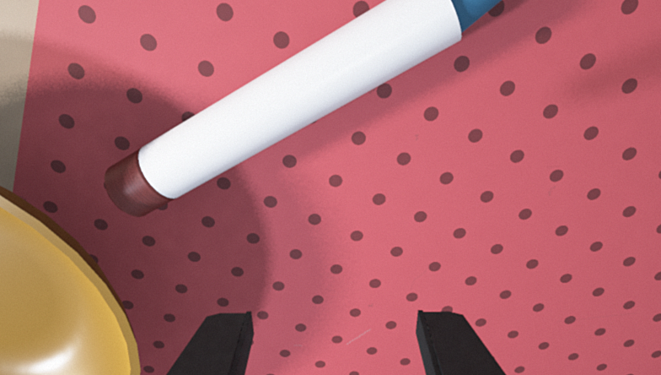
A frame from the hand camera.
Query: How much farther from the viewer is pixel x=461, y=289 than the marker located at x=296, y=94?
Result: 5.2 centimetres.
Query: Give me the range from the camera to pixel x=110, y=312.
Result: 13.5 centimetres.
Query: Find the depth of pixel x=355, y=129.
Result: 12.3 centimetres.
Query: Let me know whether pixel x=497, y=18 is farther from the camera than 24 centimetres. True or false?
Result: False.
